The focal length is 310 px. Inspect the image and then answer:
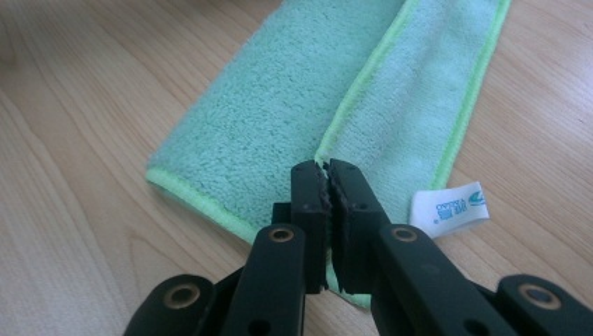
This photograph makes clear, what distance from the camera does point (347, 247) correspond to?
0.075m

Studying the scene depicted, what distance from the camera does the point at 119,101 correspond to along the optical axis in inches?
6.57

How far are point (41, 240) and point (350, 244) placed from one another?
13.9 centimetres

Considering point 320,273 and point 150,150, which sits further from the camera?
point 150,150

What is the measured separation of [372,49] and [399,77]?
31 millimetres

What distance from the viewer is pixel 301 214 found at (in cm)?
7.6

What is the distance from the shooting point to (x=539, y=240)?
0.131m

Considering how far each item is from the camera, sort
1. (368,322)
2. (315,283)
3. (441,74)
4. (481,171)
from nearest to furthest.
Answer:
(315,283)
(368,322)
(481,171)
(441,74)

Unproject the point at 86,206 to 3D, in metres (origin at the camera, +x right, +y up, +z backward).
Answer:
(-0.097, -0.018, -0.140)

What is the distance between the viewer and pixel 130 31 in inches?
7.57

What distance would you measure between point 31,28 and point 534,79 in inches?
12.21

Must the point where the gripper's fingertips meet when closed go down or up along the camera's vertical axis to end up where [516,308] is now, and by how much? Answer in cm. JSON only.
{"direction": "down", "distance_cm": 1.8}

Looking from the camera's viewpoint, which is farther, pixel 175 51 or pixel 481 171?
pixel 175 51

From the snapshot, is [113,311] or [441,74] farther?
[441,74]

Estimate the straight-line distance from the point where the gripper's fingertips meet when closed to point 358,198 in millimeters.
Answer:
34

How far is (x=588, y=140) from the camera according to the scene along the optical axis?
154 millimetres

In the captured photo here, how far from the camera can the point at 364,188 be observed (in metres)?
0.084

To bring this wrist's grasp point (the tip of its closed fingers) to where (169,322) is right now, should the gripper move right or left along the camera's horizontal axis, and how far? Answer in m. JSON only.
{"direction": "left", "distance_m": 0.030}

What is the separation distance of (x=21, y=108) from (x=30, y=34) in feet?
0.201

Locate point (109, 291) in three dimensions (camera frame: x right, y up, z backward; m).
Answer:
(-0.076, -0.051, -0.123)

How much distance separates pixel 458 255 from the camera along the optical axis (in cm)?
12.8

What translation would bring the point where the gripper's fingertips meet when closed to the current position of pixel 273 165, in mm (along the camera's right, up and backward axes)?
(-19, 7, -23)

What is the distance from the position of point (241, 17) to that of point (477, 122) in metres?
0.156

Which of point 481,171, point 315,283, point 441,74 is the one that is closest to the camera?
point 315,283

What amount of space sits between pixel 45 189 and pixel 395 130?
0.556ft

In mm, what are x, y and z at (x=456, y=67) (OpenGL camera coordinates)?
(93, 58, -175)

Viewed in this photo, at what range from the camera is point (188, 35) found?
0.624 feet
